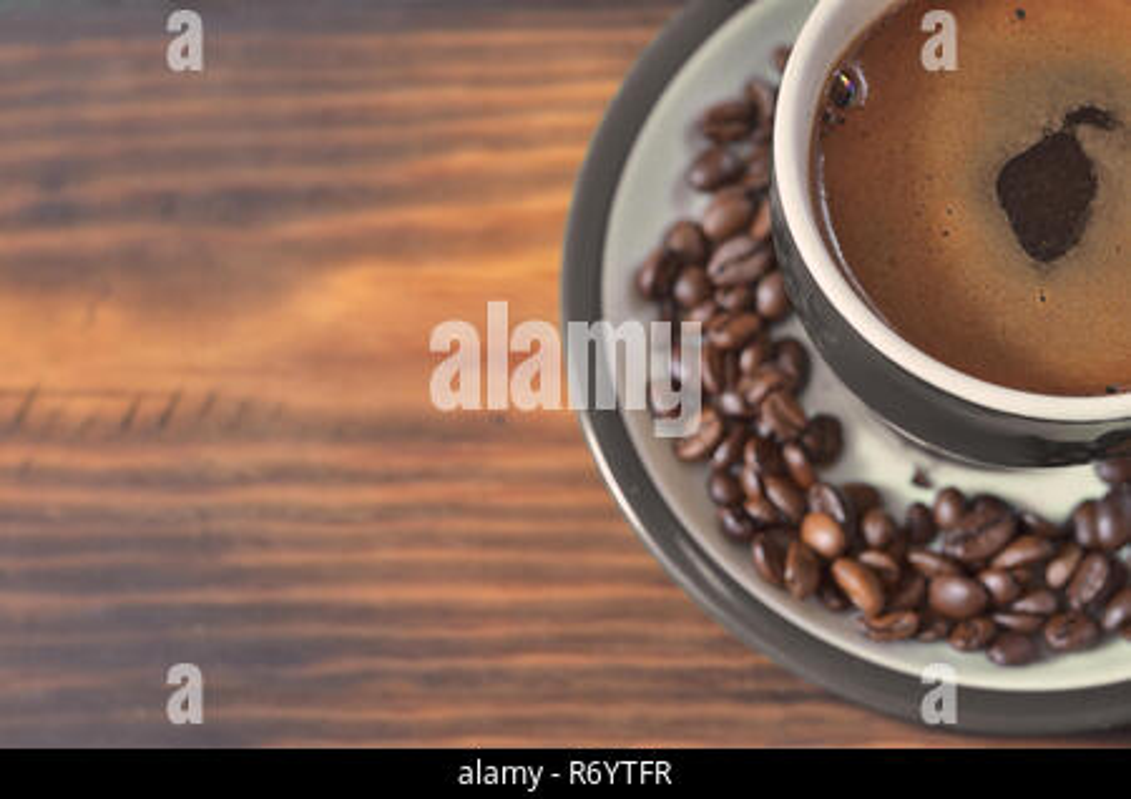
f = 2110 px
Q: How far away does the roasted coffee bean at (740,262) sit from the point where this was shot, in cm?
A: 34.6 cm
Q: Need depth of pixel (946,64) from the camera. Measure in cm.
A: 32.6 cm
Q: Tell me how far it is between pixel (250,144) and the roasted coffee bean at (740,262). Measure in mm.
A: 97 mm
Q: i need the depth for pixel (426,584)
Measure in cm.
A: 36.4 cm
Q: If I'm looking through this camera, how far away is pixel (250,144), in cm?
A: 38.3 cm
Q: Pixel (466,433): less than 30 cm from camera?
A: No
